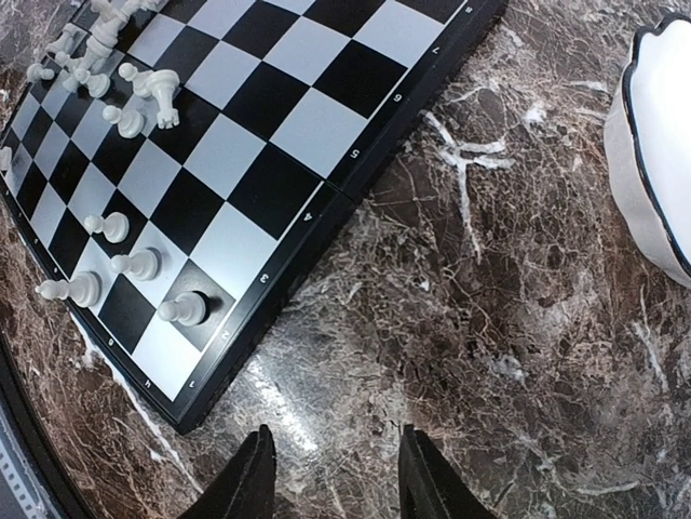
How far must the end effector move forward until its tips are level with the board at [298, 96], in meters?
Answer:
Approximately 0.111 meters
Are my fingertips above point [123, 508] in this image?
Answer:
Yes
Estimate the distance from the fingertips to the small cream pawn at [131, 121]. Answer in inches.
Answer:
Approximately 7.1 inches
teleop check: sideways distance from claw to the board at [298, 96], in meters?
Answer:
Left: 0.018 meters
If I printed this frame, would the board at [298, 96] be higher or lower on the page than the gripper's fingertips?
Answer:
Higher
